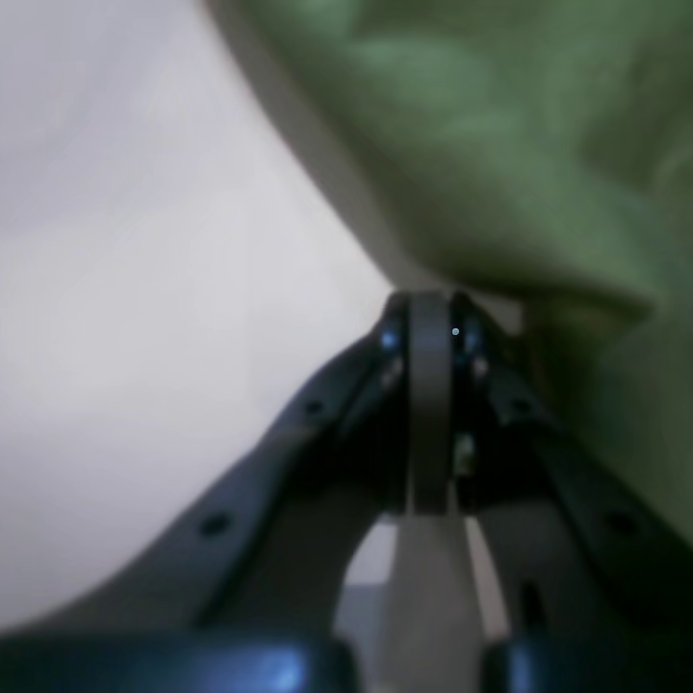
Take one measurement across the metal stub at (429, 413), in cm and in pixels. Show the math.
True span ≈ 4.4 cm
Edges: (429, 292), (429, 513)
Apparent span = 513 − 292 = 221 px
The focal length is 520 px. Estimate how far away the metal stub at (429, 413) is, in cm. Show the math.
Distance from the camera = focal length × true span / apparent span = 520 × 4.4 / 221 = 10.4 cm
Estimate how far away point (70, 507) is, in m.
0.112
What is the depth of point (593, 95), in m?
0.139
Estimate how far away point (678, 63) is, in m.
0.141
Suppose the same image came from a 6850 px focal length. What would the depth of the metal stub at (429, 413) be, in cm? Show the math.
Distance from the camera = focal length × true span / apparent span = 6850 × 4.4 / 221 = 136.4 cm
